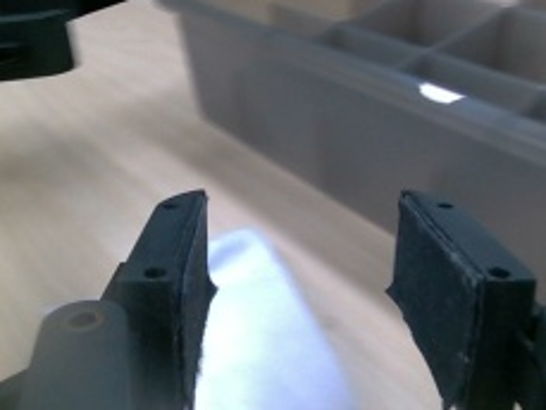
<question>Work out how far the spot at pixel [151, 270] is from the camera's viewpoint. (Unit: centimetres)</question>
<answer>That's 7.5 centimetres.</answer>
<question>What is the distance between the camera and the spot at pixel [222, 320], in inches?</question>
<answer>I'd say 7.9 inches.</answer>
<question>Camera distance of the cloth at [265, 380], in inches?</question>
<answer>The cloth at [265, 380] sits about 7.0 inches away.</answer>
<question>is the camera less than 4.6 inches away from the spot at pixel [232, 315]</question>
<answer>No</answer>
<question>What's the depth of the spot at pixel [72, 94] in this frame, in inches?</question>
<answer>About 14.1 inches from the camera.</answer>
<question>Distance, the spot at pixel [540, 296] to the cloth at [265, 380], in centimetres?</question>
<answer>9.7 centimetres</answer>
